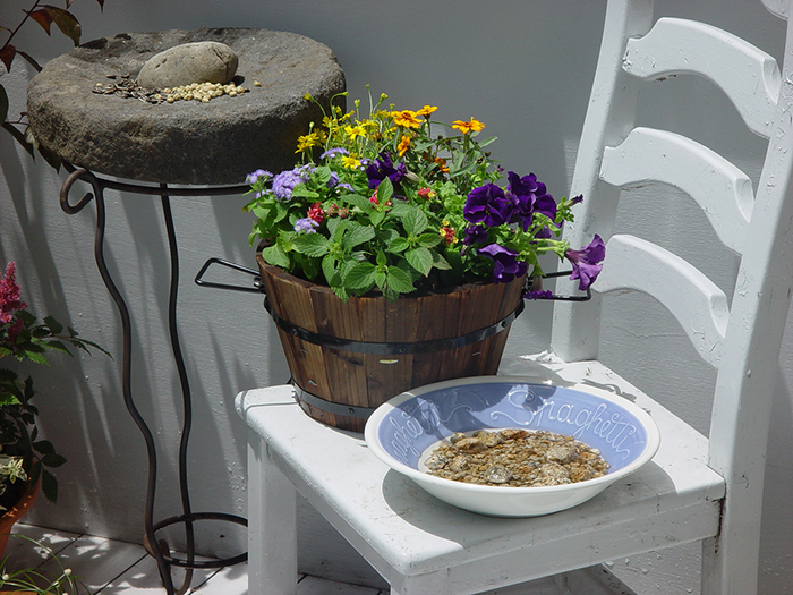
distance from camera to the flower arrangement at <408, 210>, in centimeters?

Looks like 119.8 centimeters.

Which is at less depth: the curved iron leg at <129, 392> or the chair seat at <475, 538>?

That would be the chair seat.

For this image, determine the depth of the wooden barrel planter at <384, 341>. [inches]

It's roughly 47.7 inches from the lens.

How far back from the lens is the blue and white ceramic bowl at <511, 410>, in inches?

Roughly 50.2 inches from the viewpoint.

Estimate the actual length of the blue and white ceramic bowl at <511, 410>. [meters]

About 0.285 meters, I think.

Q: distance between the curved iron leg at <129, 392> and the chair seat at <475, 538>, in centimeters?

Best guess: 64.1 centimeters.

